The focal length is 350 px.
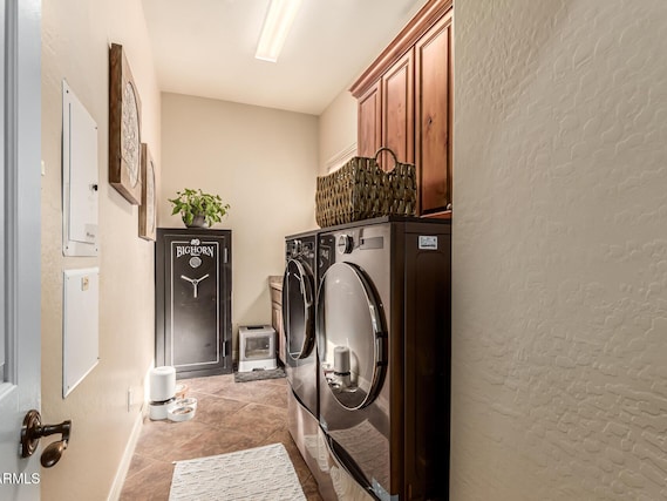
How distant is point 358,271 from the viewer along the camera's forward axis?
1.26m

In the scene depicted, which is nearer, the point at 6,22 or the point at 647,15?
the point at 6,22

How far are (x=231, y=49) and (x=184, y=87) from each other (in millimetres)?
1045

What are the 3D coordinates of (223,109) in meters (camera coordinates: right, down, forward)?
(-1.33, -1.70, 4.18)

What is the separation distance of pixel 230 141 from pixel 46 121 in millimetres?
3401

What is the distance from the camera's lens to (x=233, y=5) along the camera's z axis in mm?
2516

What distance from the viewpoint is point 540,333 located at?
0.81m

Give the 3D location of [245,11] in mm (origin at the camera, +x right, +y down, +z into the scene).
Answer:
(-655, -1780, 2579)

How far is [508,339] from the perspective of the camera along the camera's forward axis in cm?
89

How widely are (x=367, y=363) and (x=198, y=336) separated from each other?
2.83m

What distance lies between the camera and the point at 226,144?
419 centimetres

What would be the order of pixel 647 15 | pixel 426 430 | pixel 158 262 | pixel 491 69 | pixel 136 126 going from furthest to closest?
pixel 158 262 → pixel 136 126 → pixel 426 430 → pixel 491 69 → pixel 647 15

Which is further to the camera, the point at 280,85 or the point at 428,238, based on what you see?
the point at 280,85

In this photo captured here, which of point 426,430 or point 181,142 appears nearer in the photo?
point 426,430

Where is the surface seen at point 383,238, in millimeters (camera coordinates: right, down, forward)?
(165, -38, 1136)

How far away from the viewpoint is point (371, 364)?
119cm

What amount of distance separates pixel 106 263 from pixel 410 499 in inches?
61.9

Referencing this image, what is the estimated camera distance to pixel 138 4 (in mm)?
2444

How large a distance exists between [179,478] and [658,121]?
2455 millimetres

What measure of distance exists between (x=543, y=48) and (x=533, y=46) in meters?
0.03

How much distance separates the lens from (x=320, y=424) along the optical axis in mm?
1697

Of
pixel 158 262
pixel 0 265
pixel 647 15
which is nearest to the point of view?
pixel 0 265

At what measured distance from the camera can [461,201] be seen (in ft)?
3.44
